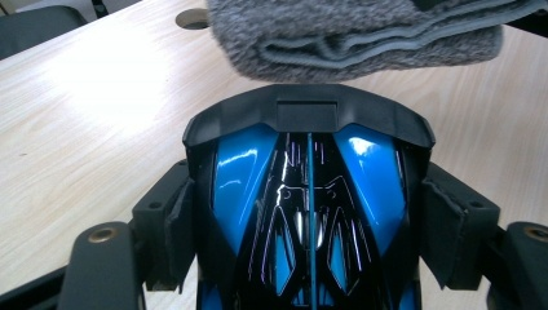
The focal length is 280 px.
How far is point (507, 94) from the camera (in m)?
0.283
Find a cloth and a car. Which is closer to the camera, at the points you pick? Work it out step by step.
Cloth: pixel (362, 32), depth ≈ 14.0 cm
Car: pixel (309, 194), depth ≈ 7.1 cm
Comparison: 7.1 < 14.0
Answer: car
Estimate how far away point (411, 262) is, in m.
0.073
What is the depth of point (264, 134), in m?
0.074
